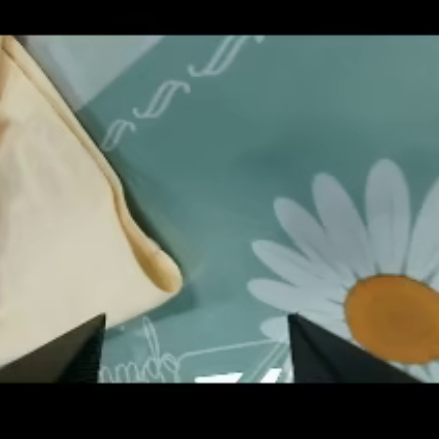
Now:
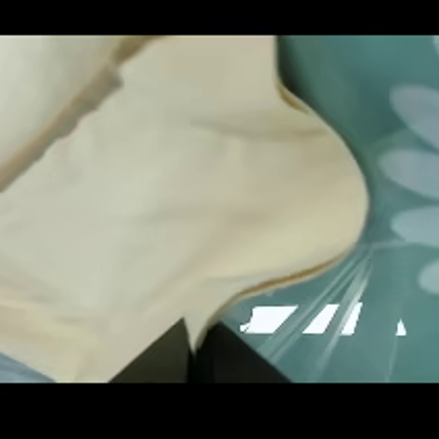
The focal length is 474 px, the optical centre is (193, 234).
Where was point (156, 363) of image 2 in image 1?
on the gripper
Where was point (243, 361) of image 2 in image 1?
on the gripper
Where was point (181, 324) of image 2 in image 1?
on the gripper
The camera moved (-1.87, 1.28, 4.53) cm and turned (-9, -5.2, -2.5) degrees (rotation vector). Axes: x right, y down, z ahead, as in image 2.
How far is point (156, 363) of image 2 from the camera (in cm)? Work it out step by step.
Match in image 1: it moves with the camera, so can't triangulate
Estimated depth ≈ 14.3 cm
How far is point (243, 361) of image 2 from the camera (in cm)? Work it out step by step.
Match in image 1: it moves with the camera, so can't triangulate
Estimated depth ≈ 14.5 cm
